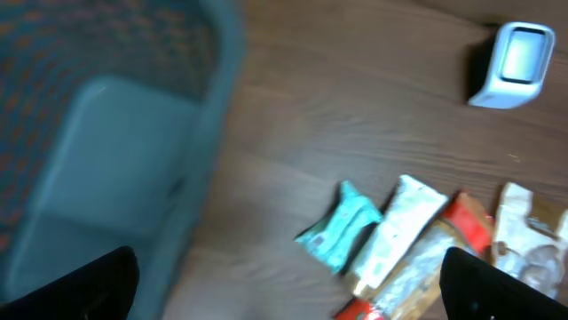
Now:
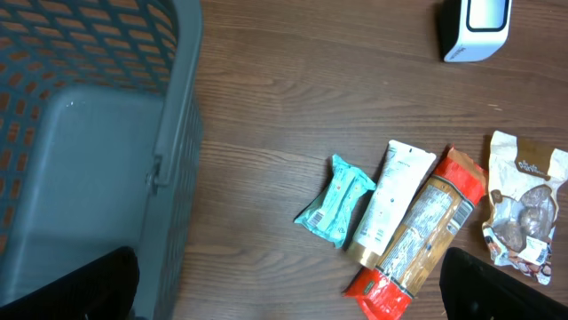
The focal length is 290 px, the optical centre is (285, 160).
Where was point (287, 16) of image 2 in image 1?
[321, 36]
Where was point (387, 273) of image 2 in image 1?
[379, 307]
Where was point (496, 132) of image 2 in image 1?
[511, 184]
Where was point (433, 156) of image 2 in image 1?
[443, 197]
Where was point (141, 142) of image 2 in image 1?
[160, 139]
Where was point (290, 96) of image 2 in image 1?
[311, 116]
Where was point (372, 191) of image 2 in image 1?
[376, 223]
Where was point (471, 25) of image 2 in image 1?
[504, 74]
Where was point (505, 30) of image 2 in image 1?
[536, 84]
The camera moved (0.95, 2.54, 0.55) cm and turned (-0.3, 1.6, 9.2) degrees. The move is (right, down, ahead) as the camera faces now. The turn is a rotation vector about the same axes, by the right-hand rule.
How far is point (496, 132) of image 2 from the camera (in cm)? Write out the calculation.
In image 1: (511, 184)
Lens distortion: small
Without the rotation = (511, 184) rotated by (0.3, -1.6, -9.2) degrees = (499, 147)
Shift in y = 147 - 132 = 15 px
Pixels from centre = 147 - 160 = -13 px
Depth = (focal length × move down - pixels from centre × move ahead) / shift = (290 × 2.54 - (-13) × 0.55) / 15 = (736.6 - (-7.15)) / 15 = 743.75 / 15 = 49.6 cm
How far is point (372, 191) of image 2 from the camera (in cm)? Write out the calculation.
In image 1: (376, 223)
Lens distortion: small
Without the rotation = (376, 223) rotated by (0.3, -1.6, -9.2) degrees = (376, 206)
Shift in y = 206 - 191 = 15 px
Pixels from centre = 206 - 160 = 46 px
Depth = (focal length × move down - pixels from centre × move ahead) / shift = (290 × 2.54 - 46 × 0.55) / 15 = (736.6 - 25.3) / 15 = 711.3 / 15 = 47.4 cm
